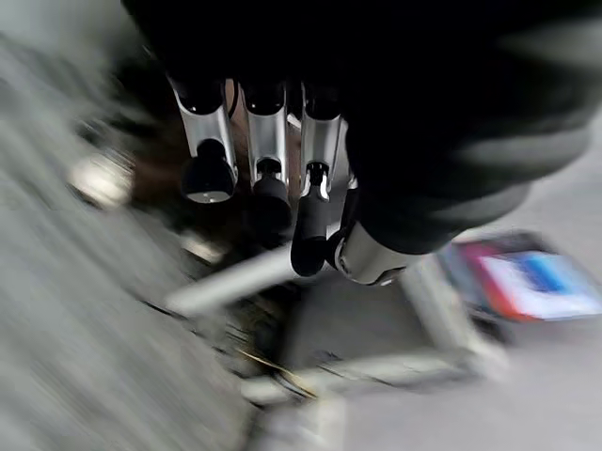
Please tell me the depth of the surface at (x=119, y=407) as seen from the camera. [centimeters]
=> 67.1
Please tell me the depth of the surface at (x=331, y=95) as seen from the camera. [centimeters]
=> 10.9
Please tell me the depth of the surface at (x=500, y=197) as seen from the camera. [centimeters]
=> 5.9
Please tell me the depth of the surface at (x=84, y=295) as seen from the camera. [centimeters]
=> 69.6
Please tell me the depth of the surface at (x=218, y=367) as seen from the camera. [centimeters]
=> 91.7
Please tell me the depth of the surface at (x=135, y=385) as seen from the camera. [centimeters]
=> 71.9
